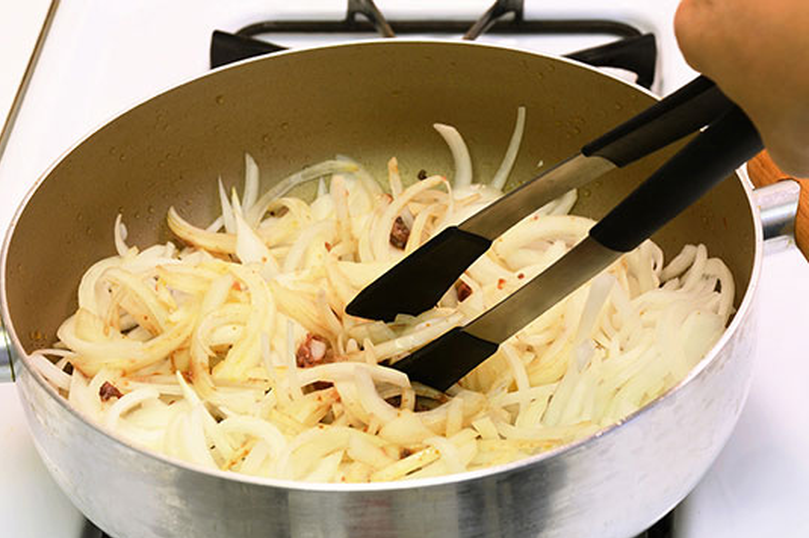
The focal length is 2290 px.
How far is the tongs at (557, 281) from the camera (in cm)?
84.1
